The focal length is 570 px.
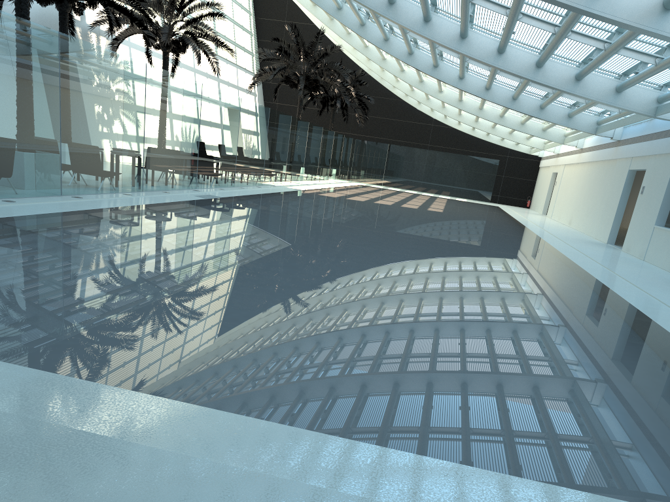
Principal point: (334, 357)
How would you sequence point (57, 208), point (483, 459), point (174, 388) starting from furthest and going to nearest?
point (57, 208) > point (174, 388) > point (483, 459)

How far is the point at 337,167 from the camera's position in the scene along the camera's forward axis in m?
33.1

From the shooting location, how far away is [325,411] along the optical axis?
3316mm

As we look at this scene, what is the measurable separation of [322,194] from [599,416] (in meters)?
19.3

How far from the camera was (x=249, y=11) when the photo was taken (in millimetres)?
36310

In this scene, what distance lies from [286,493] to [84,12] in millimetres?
23504

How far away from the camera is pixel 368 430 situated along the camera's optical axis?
3162 mm

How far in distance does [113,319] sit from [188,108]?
38.5 ft

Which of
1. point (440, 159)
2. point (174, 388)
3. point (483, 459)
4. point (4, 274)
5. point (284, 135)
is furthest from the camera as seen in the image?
point (440, 159)

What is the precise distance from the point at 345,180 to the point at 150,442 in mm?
35811

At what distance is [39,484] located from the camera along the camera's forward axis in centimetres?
221

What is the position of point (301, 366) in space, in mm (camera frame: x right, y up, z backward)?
(-229, -65, -3962)

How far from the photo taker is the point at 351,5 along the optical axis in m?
17.1

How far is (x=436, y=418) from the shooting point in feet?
11.3

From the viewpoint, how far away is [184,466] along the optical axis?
2.47 meters

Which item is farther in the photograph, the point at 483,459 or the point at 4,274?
the point at 4,274

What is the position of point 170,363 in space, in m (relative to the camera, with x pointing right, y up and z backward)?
(-1.06, -0.04, -3.68)

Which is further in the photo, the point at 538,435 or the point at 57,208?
the point at 57,208

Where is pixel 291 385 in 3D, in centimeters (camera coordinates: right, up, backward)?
(-27, -18, -360)

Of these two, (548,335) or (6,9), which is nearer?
(548,335)

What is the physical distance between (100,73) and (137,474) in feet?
35.1

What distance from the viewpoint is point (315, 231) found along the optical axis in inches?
436

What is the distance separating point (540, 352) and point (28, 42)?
29.4ft
